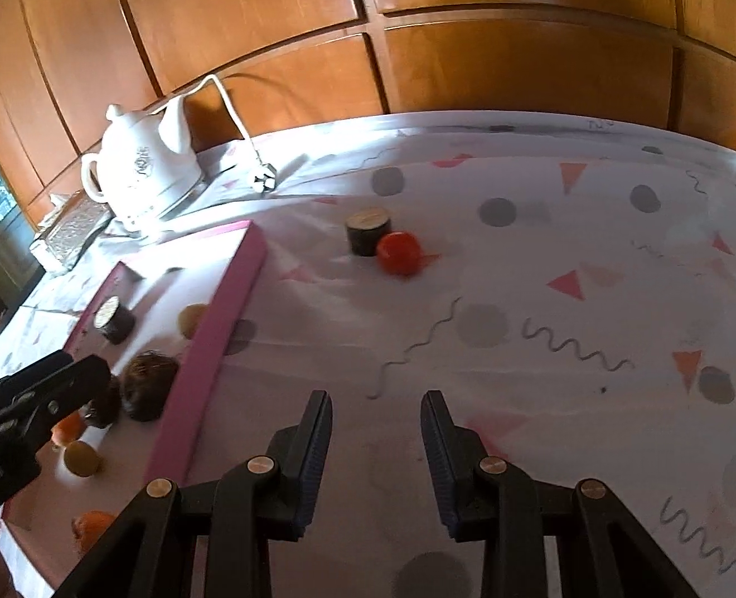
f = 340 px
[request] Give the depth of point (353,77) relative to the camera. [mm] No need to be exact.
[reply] 375
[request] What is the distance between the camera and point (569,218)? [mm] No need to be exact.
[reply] 228
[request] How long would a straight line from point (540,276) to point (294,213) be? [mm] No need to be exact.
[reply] 210
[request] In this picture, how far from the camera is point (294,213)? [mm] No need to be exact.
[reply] 297
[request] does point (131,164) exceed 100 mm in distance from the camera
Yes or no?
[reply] yes
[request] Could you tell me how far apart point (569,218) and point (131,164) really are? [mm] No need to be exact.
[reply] 496
